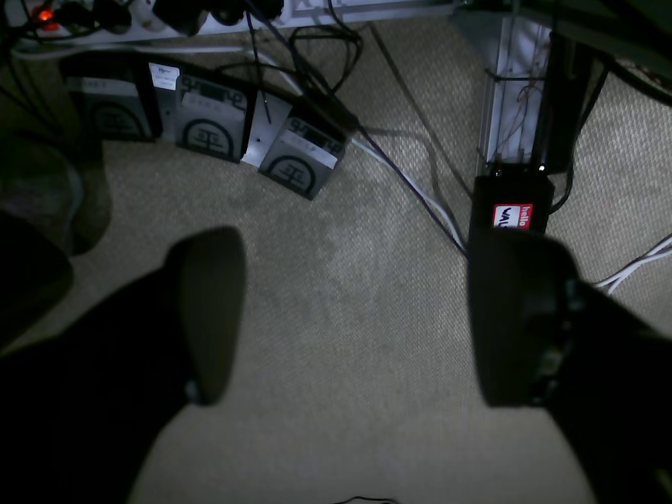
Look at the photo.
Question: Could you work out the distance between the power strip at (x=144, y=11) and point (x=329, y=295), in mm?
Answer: 519 mm.

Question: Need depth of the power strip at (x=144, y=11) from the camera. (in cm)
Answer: 45 cm.

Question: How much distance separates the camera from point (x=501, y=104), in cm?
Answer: 53 cm.

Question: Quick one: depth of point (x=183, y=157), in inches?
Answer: 26 in.

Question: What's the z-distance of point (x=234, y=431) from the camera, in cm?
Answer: 108 cm.

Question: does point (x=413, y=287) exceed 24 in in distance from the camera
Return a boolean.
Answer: True

